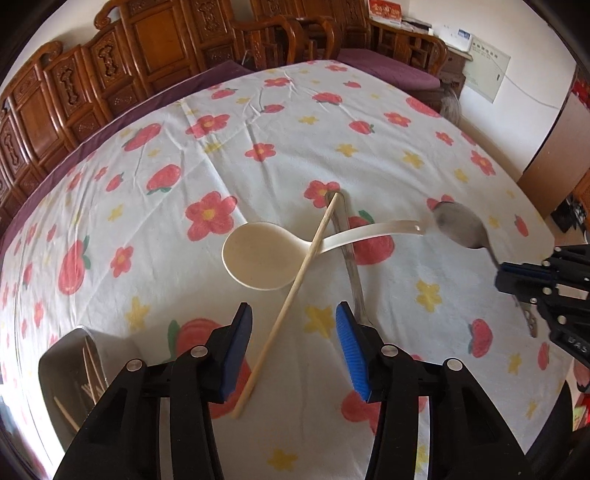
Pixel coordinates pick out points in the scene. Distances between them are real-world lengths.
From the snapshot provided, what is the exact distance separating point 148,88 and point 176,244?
0.997 meters

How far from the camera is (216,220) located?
20.0 centimetres

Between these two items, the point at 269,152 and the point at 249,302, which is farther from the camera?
the point at 269,152

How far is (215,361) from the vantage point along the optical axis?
0.074m

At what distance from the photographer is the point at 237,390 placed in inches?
5.30

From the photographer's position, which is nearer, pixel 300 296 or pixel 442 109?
pixel 300 296

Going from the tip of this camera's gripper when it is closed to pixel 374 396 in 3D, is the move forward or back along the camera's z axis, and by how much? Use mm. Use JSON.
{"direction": "back", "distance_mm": 67}

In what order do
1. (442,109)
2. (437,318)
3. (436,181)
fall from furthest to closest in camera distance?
1. (442,109)
2. (436,181)
3. (437,318)

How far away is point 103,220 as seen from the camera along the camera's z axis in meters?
0.211

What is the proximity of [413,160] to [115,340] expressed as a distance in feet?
1.231

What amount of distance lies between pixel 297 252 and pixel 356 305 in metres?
0.060

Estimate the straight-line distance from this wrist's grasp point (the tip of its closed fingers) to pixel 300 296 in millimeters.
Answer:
36

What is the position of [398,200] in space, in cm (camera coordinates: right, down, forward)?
(10.3, -5.0, 20.5)

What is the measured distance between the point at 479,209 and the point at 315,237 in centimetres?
21.0

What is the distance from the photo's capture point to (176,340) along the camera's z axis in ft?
0.495

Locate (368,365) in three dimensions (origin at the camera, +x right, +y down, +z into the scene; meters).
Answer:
(0.027, 0.041, 0.072)

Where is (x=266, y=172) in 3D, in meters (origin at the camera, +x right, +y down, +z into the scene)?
(-0.029, -0.082, 0.226)

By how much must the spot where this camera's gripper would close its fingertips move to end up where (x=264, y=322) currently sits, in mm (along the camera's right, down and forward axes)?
(-21, 17, 27)

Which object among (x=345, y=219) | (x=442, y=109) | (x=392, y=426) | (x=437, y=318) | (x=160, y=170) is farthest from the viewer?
(x=442, y=109)

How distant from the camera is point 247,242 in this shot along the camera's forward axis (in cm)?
16.4

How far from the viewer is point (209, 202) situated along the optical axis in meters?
0.210

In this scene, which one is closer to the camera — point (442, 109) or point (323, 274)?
point (323, 274)

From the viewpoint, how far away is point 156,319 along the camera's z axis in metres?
0.158

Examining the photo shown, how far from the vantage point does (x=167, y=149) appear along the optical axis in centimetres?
26.2

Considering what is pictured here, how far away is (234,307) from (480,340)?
21.3 cm

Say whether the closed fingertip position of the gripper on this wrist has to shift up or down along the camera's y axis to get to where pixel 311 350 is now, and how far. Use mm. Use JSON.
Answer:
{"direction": "down", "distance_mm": 34}

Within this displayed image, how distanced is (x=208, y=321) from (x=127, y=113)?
3.231 ft
